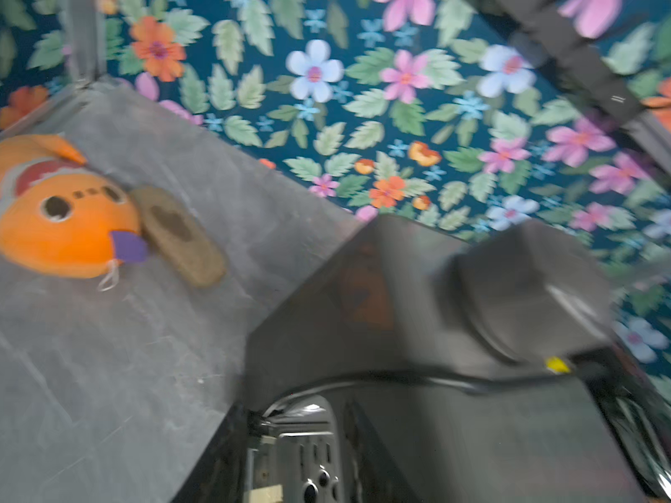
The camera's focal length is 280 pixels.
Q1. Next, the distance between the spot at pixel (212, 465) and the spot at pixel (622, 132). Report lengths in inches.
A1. I get 28.4 in.

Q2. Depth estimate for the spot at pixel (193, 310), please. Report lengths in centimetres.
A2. Depth: 34.8 cm.

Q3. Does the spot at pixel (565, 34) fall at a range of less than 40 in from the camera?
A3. yes

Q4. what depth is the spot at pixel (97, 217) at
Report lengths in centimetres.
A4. It's roughly 24.6 cm from the lens.

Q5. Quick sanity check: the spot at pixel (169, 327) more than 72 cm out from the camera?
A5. no

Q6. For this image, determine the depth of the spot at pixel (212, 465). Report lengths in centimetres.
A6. I'd say 6.2 cm.

